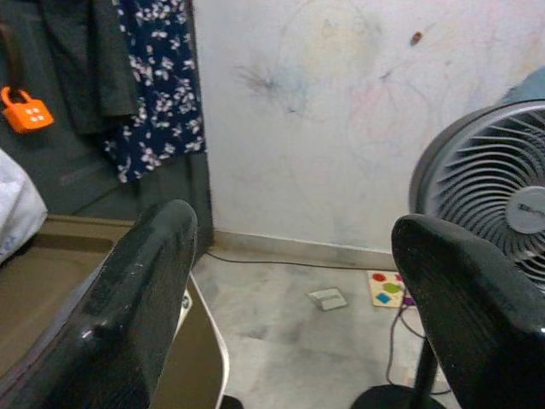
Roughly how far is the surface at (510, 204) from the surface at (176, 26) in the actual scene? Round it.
Looks like 0.91 metres.
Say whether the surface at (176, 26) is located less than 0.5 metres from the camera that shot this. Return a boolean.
false
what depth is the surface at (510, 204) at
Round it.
Estimated at 0.43 metres.
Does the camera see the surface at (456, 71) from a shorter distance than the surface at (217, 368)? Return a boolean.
false
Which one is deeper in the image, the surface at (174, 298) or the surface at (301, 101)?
The surface at (301, 101) is further.
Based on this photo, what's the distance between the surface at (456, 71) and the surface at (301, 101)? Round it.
I get 0.48 metres.
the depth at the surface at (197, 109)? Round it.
I'd estimate 1.06 metres.
